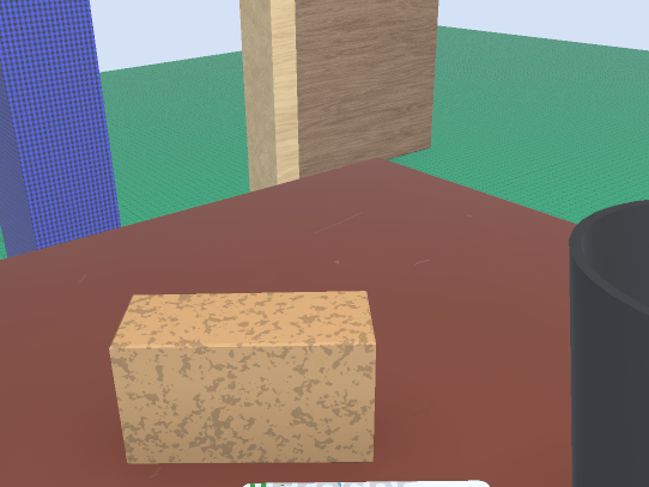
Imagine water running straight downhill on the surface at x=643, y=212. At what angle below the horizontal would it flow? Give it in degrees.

82°

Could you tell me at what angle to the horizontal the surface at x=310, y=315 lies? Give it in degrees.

0°

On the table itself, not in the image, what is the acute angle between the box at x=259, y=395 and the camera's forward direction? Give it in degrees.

88°

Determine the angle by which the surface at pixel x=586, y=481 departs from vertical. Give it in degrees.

8°

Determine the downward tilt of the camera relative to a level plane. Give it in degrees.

24°

